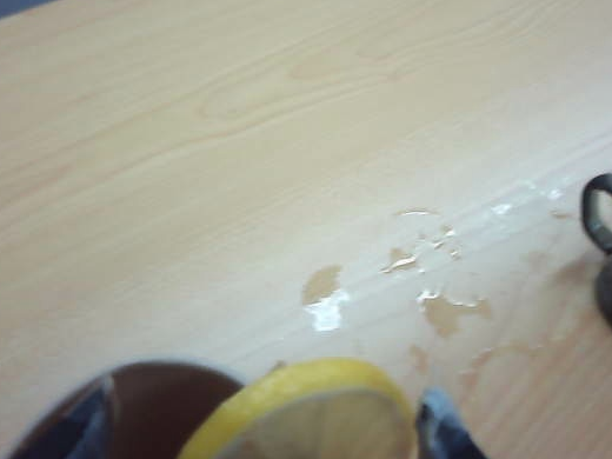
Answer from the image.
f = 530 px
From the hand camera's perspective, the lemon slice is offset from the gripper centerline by 0.016 metres down.
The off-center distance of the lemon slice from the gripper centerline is 0.012 metres right.
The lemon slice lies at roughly 0.112 metres from the camera.
